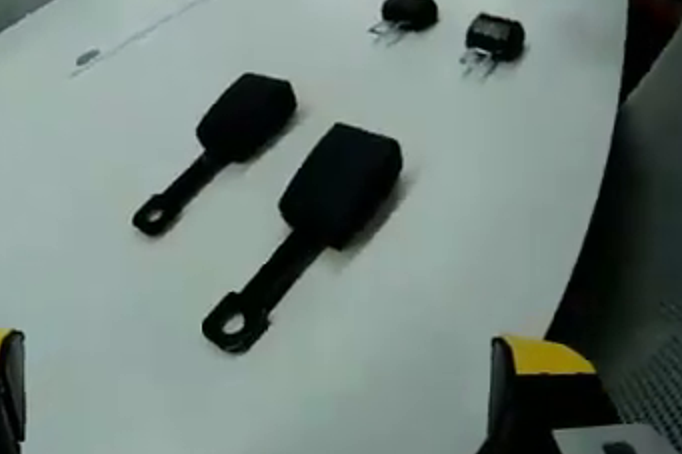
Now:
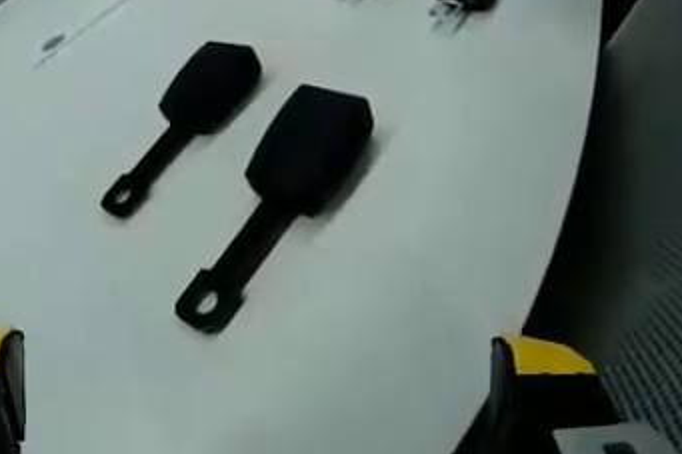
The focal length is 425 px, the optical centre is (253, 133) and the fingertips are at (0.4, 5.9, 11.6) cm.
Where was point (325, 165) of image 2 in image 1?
[354, 202]
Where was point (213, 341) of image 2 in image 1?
[236, 360]
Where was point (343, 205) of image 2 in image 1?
[370, 239]
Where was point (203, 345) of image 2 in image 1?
[226, 363]
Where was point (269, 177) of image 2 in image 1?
[300, 209]
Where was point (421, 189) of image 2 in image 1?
[446, 228]
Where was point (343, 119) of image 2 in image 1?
[375, 159]
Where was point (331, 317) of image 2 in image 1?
[354, 344]
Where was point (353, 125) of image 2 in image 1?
[384, 165]
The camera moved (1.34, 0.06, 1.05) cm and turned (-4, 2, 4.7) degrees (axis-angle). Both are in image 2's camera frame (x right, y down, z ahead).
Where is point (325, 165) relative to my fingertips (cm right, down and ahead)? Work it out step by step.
In image 1: (354, 202)
Lens distortion: too large to triangulate
Depth ≈ 22.2 cm
Right of the camera = (x − centre x) × depth / focal length = (325 − 253) × 22.2 / 425 = 3.8 cm
Down from the camera = (y − centre y) × depth / focal length = (165 − 133) × 22.2 / 425 = 1.7 cm
From the fingertips = (right, down, depth) − fingertips = (3.8, 1.7, 22.2) − (0.4, 5.9, 11.6) = (3.4, -4.2, 10.6) cm
Between the fingers? no
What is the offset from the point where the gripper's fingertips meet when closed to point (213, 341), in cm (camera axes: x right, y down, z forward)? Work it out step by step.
In image 1: (236, 360)
Lens distortion: too large to triangulate
Depth ≈ 19.3 cm
Right of the camera ≈ -2.0 cm
Down from the camera ≈ 10.3 cm
From the fingertips = (right, down, depth) − fingertips = (-2.0, 10.3, 19.3) − (0.4, 5.9, 11.6) = (-2.4, 4.4, 7.7) cm
Between the fingers? no
